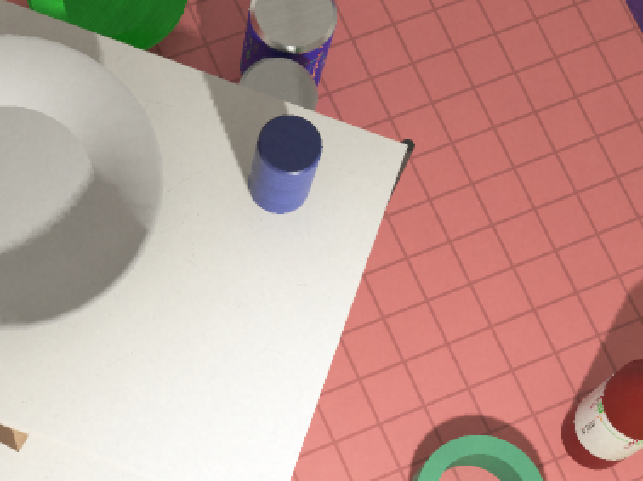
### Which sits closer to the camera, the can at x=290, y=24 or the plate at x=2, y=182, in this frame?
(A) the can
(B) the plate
(B)

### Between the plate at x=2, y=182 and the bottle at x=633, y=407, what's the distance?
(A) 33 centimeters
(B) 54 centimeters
(B)

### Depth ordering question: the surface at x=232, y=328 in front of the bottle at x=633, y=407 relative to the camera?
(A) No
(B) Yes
(B)

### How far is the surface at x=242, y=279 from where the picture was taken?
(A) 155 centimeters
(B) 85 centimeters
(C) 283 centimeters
(B)

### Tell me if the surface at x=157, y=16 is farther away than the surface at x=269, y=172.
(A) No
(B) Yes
(B)

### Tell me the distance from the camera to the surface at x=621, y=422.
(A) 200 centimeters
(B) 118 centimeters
(B)

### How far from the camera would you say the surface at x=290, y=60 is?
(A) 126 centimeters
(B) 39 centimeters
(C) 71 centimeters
(A)

